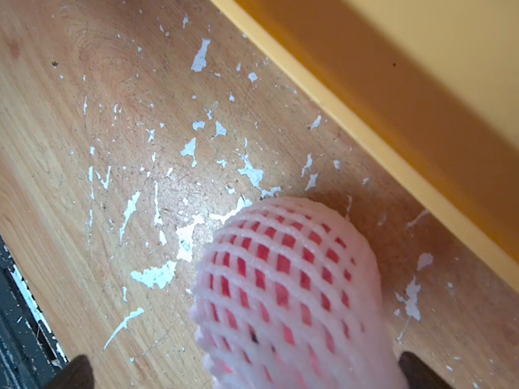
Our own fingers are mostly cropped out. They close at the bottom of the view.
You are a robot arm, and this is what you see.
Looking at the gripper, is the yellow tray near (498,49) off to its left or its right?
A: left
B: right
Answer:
B
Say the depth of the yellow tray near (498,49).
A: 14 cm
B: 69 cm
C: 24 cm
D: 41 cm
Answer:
A
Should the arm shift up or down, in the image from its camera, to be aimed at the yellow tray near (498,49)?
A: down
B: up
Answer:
B
